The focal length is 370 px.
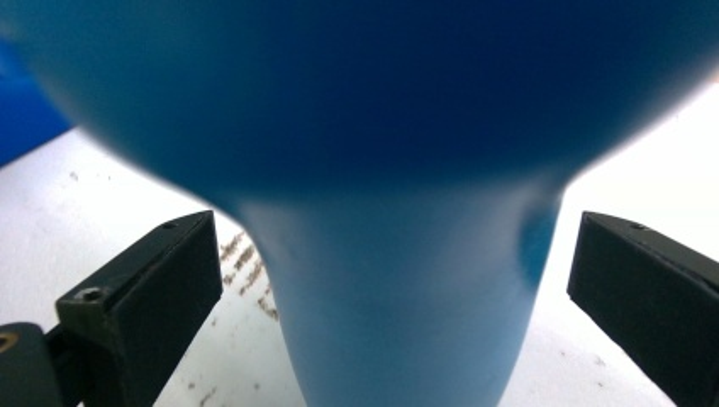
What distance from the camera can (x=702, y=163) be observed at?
201 millimetres

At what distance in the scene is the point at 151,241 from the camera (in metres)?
0.077

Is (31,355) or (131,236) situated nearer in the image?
(31,355)

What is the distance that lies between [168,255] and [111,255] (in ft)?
0.529

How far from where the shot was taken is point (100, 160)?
260mm

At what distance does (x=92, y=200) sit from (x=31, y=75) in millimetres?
112

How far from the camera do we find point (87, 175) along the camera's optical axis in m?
0.249

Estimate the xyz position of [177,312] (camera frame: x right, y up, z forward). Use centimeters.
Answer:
(-3.7, -2.2, 7.5)

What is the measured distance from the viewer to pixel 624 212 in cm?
18.5

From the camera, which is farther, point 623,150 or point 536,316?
point 623,150

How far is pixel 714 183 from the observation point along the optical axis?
191 millimetres

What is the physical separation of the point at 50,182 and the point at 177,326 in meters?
0.249

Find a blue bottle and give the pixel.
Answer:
(399, 211)

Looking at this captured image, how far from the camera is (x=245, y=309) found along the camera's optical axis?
0.555ft

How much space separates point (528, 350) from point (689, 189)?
132mm

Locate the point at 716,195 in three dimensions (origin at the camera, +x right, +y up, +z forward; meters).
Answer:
(0.181, 0.004, 0.186)

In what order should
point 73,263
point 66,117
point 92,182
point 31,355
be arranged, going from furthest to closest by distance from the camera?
point 66,117, point 92,182, point 73,263, point 31,355

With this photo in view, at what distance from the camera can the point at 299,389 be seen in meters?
0.143
